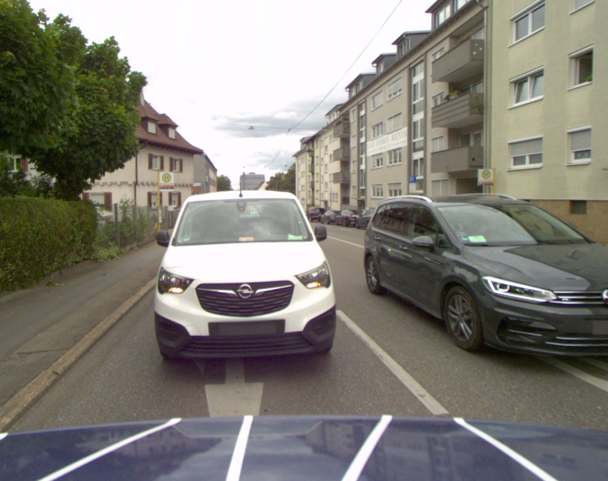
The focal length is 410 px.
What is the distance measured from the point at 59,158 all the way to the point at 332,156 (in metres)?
48.7

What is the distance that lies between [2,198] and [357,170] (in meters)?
38.9

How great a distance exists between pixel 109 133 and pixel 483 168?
19.4 metres

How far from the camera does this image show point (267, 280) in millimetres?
3760

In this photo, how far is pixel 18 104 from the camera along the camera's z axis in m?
5.15

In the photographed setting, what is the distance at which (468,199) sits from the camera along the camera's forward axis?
1008 inches

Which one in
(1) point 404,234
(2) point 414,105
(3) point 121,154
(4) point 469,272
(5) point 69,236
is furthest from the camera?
(2) point 414,105

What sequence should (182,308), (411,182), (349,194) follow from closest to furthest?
(182,308) → (411,182) → (349,194)

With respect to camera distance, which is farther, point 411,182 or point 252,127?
point 252,127

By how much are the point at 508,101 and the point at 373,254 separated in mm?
17499

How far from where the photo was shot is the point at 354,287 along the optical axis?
8687 mm

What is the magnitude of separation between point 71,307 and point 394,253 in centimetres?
516

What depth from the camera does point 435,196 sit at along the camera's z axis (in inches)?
1113

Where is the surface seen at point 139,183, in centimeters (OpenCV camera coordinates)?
(-1190, -408, 2779)

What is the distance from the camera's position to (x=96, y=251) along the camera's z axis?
10346 mm

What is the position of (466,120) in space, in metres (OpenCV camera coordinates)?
(8.61, -6.57, 23.34)

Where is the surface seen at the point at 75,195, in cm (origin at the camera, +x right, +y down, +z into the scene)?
(-590, -114, 977)

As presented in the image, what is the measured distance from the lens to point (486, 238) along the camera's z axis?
6.02 meters

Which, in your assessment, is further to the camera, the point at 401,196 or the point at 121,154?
the point at 401,196

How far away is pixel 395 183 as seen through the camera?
34.8 metres

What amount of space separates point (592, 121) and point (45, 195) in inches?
731

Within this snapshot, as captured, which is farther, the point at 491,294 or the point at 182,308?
the point at 491,294

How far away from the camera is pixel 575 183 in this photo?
1714 centimetres
